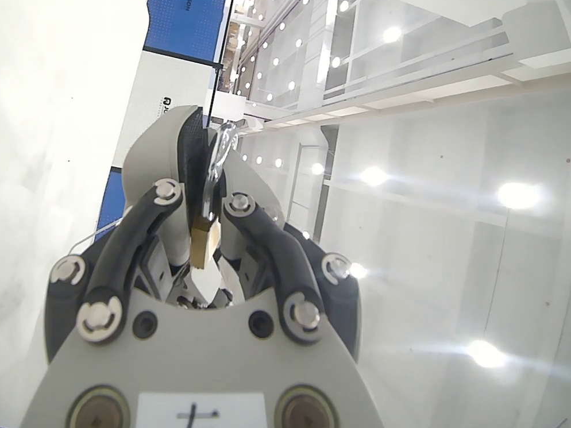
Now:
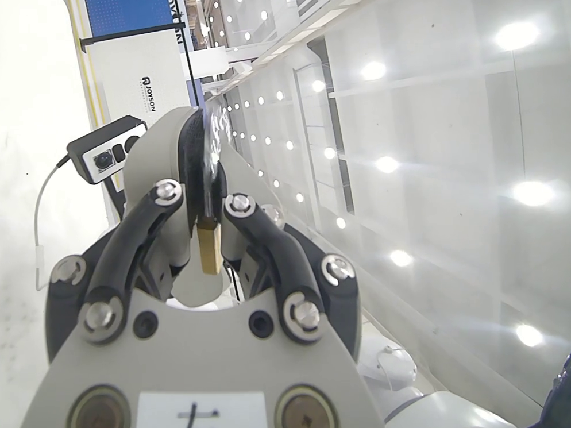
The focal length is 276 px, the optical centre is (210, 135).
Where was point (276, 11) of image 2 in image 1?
[303, 86]
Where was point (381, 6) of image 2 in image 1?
[400, 120]
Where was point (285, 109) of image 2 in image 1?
[278, 177]
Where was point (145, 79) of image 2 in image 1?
[167, 99]
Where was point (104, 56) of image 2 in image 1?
[142, 66]
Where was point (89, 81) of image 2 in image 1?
hidden
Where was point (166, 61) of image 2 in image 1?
[191, 91]
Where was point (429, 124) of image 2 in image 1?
[409, 247]
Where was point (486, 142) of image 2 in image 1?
[457, 285]
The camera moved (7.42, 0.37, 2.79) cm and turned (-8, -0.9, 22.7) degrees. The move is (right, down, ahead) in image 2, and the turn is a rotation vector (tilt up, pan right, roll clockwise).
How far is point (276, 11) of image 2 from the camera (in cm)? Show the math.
In image 1: (303, 86)
Lens distortion: small
Corrected for the turn = (303, 86) rotated by (8, 0.9, -22.7) degrees = (277, 10)
Disparity in x = 277 - 276 = 1 px, too small to triangulate
Depth ≈ 882.0 cm
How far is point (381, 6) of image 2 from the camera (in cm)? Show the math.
In image 1: (400, 120)
Lens distortion: too large to triangulate
Depth ≈ 699.4 cm
